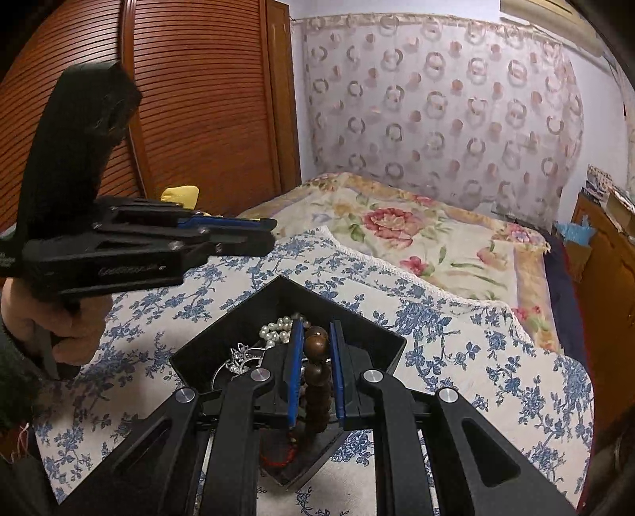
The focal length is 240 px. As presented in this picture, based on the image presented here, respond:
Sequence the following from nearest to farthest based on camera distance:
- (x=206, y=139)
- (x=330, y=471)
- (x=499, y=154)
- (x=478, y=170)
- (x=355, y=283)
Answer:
1. (x=330, y=471)
2. (x=355, y=283)
3. (x=206, y=139)
4. (x=499, y=154)
5. (x=478, y=170)

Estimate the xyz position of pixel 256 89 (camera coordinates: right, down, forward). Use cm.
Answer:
(-28.4, -85.3, 92.1)

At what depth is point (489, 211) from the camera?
1.540 m

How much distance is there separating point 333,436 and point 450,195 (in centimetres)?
197.6

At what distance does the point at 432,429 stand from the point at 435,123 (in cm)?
194.9

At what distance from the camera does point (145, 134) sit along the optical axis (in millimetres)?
588

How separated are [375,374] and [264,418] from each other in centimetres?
4.0

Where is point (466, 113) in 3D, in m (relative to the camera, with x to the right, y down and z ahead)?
(1.072, -1.101, 1.237)

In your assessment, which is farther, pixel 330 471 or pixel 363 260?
pixel 363 260

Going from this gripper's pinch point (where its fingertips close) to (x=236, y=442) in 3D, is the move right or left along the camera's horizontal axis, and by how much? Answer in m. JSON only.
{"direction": "left", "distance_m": 0.022}

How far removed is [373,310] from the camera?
256 mm

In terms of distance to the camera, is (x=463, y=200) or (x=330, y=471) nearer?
(x=330, y=471)

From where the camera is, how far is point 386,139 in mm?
1701

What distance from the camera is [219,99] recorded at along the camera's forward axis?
78.3 centimetres

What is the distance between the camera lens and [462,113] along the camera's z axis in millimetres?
1256

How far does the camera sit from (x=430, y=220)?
98.8 cm

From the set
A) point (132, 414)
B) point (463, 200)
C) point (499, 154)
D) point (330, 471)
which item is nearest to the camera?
point (330, 471)

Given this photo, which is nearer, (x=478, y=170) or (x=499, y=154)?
(x=499, y=154)

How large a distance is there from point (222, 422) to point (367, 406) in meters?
0.045

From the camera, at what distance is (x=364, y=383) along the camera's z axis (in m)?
0.073

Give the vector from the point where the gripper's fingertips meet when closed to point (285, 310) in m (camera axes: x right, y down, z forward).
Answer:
(-0.032, 0.006, 0.108)

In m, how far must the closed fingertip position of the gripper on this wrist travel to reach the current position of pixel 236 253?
0.067

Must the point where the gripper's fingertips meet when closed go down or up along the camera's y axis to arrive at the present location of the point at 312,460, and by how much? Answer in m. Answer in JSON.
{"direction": "down", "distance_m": 0.104}

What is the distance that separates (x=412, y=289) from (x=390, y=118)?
1565 millimetres

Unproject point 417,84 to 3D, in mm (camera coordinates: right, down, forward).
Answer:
(740, -1342, 1301)

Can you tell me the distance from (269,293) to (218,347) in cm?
6.7

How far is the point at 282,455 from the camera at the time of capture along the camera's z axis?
0.465 ft
